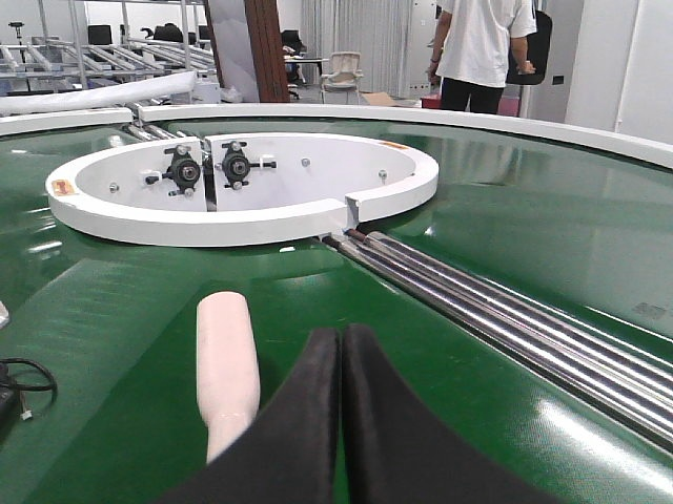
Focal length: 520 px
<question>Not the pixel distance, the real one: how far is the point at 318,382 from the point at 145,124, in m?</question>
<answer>roughly 1.56 m</answer>
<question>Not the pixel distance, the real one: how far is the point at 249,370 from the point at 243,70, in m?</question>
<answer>roughly 2.07 m</answer>
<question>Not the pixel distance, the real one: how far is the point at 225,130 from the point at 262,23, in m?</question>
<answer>roughly 0.74 m</answer>
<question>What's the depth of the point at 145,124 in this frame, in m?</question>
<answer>Depth: 1.51 m.</answer>
